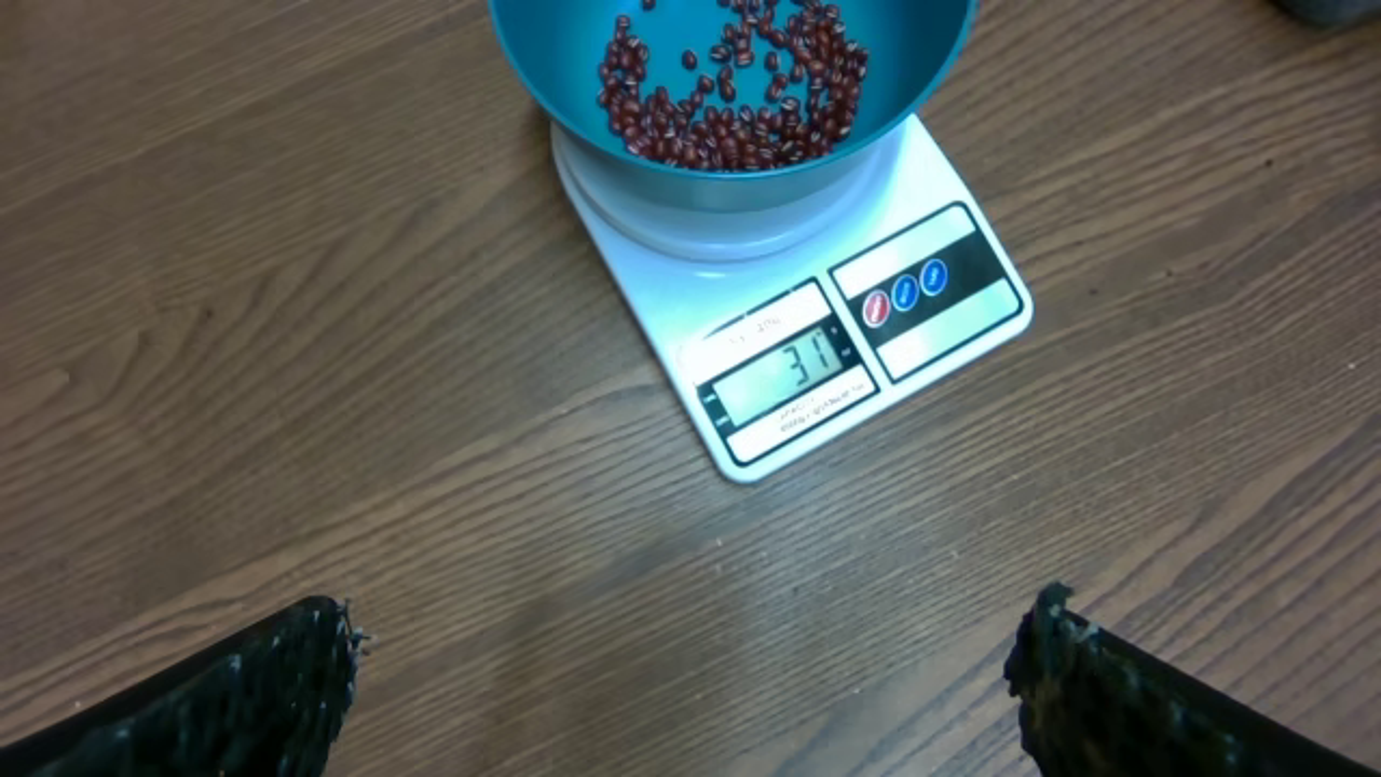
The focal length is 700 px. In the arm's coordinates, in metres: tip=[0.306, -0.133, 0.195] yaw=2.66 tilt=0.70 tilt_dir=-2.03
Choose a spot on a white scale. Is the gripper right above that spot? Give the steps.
White scale: at (816, 303)
Going straight down, the gripper lands at: (702, 587)
Offset right in the image ≈ 0.048 m
Offset up in the image ≈ 0.116 m
Image right, in the arm's axes = (cos(yaw), sin(yaw)) = (cos(2.66), sin(2.66)) = (-0.886, 0.463)
Image up, in the arm's axes = (-sin(yaw), cos(yaw)) = (-0.463, -0.886)
Move = offset right × image right + offset up × image up = 0.048 × (-0.886, 0.463) + 0.116 × (-0.463, -0.886) = (-0.096, -0.081) m
Goal = tip + move = (0.306, -0.133) + (-0.096, -0.081) = (0.210, -0.214) m
Distance to move = √((-0.096)² + (-0.081)²) = 0.126 m
Lined up (within 0.02 m)? 0.126 ≥ 0.02, so no
